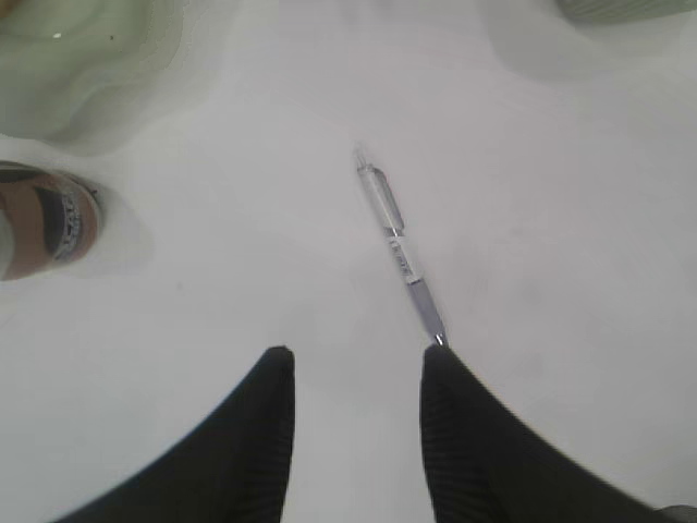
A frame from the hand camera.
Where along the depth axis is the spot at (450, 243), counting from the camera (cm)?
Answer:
about 36.8 cm
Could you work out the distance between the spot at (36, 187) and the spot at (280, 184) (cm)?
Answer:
about 14.1 cm
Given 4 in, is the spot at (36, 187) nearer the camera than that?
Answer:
no
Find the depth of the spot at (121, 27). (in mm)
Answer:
about 321 mm
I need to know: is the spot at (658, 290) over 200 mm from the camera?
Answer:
yes
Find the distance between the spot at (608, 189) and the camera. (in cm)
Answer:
about 38.6 cm
